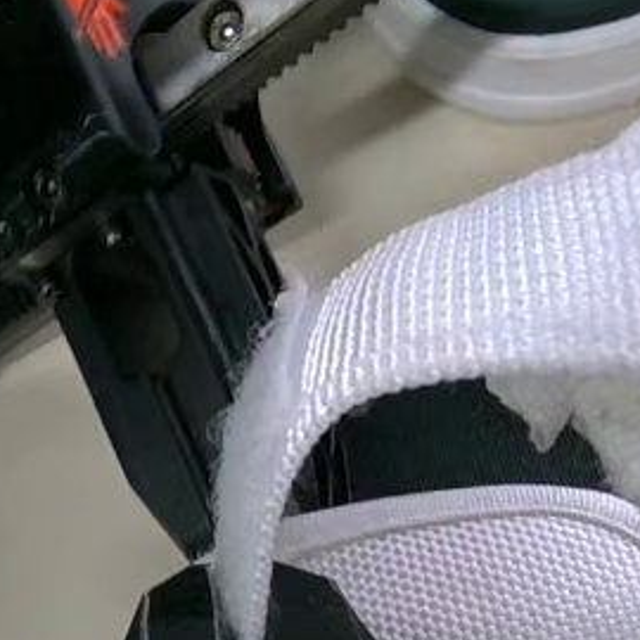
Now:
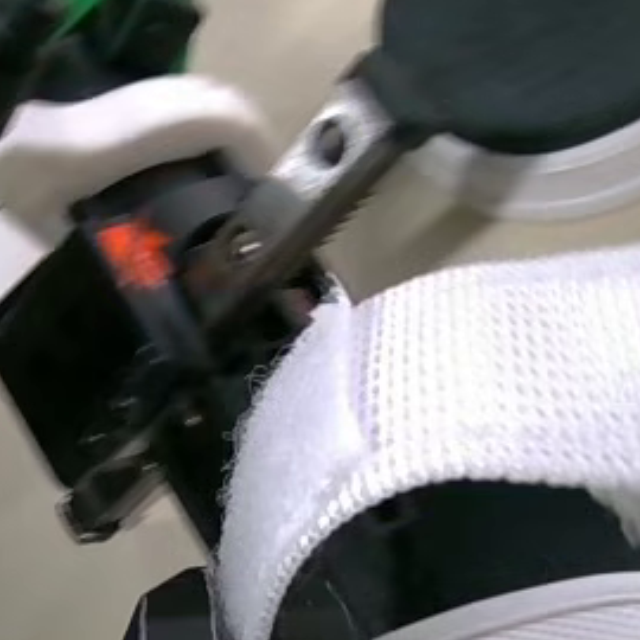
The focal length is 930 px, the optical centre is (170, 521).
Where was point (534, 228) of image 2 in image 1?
[478, 121]
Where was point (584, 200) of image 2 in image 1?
[539, 96]
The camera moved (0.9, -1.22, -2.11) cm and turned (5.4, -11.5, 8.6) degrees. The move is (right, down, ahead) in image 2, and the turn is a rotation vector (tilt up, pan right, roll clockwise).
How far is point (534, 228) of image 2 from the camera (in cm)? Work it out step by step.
Same point in image 1: (478, 121)
Lens distortion: small
With the camera's turn undone = (478, 121) rotated by (-5.4, 11.5, -8.6) degrees = (622, 135)
Shift in y = 135 - 228 = -93 px
Pixels from centre = 135 - 521 = -386 px
Depth = (focal length · move down - pixels from centre · move ahead) / shift = (930 · (-1.22) - (-386) · (-2.11)) / (-93) = (-1134.6 - 814.46) / (-93) = -1949.06 / (-93) = 21.0 cm
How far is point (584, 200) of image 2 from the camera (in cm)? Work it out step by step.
Same point in image 1: (539, 96)
Lens distortion: small
With the camera's turn undone = (539, 96) rotated by (-5.4, 11.5, -8.6) degrees = (686, 95)
Shift in y = 95 - 200 = -105 px
Pixels from centre = 95 - 521 = -426 px
Depth = (focal length · move down - pixels from centre · move ahead) / shift = (930 · (-1.22) - (-426) · (-2.11)) / (-105) = (-1134.6 - 898.86) / (-105) = -2033.46 / (-105) = 19.4 cm
